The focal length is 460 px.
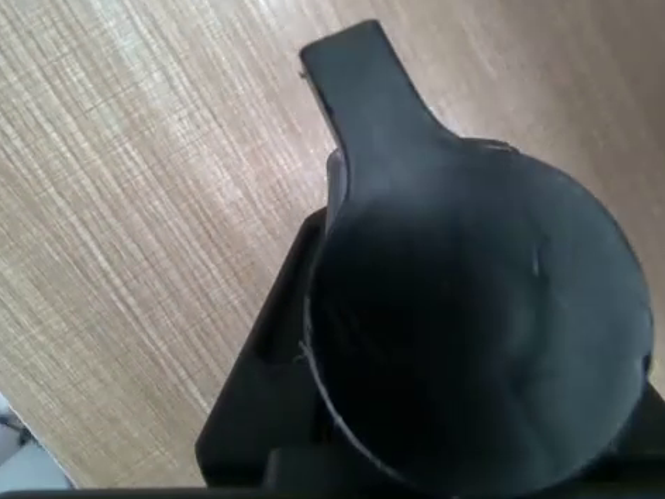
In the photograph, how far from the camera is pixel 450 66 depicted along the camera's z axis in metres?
0.22

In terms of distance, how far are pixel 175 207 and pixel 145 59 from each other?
64 millimetres

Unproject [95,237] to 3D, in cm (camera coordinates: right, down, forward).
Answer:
(-10.1, -0.5, 20.5)

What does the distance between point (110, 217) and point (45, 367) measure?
7.0 cm

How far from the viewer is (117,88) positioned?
0.662ft

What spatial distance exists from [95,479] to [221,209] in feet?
0.44

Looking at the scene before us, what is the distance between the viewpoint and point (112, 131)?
0.665ft

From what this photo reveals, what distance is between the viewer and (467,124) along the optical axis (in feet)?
0.72

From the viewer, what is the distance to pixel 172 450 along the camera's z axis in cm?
21.6

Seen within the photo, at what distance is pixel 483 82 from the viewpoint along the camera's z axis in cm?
21.8

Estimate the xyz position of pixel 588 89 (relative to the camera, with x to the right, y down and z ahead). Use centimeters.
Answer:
(13.1, -8.2, 22.4)

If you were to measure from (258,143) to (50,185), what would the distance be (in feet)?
0.29

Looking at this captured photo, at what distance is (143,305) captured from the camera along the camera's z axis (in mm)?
209

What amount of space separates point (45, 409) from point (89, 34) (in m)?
0.16

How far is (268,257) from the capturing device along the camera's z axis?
214mm

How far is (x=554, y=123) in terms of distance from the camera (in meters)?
0.22

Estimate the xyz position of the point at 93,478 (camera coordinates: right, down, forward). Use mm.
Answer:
(-106, 102, 212)

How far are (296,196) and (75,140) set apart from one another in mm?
95
